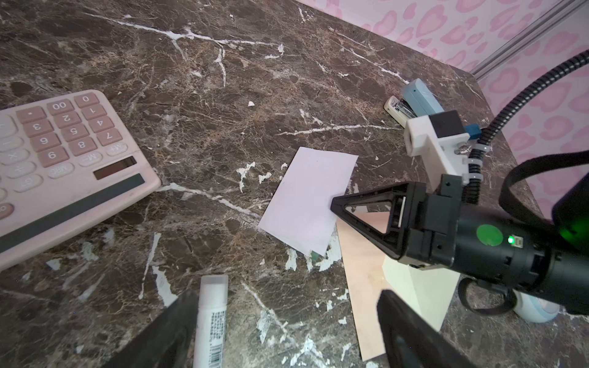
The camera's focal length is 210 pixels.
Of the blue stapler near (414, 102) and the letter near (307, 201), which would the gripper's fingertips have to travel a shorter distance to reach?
the letter
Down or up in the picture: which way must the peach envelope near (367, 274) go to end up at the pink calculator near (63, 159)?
up
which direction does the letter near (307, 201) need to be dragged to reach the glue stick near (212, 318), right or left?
left
